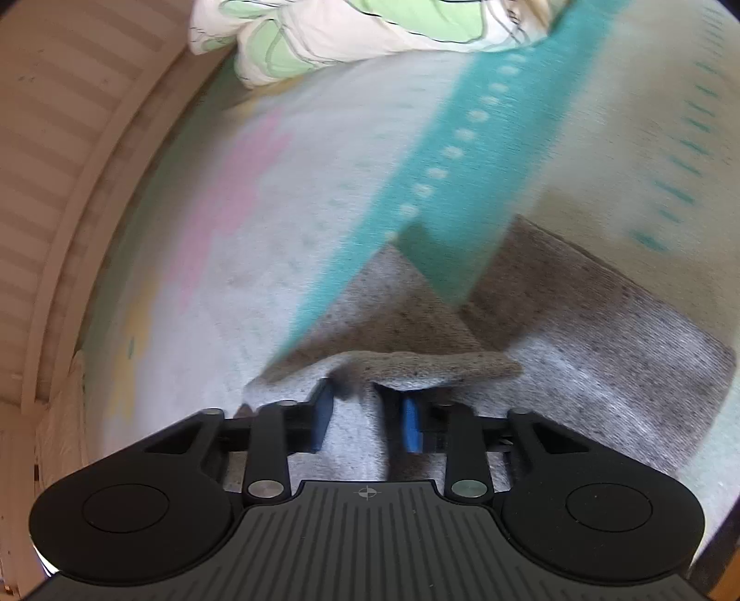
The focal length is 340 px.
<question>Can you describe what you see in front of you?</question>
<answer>My black gripper is at a piece of speckled grey fabric on a pale bedspread with a teal stripe and faded pink and yellow patterns, with a white and green patterned pillow at the top and slatted wood on the left.</answer>
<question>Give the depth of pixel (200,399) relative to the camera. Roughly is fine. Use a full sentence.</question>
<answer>Looking through the camera, pixel (200,399) is about 30 cm away.</answer>
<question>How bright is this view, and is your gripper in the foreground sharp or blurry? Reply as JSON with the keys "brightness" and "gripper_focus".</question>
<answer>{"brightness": "moderate", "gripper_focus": "blurry"}</answer>
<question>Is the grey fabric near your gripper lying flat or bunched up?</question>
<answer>Partly bunched up</answer>
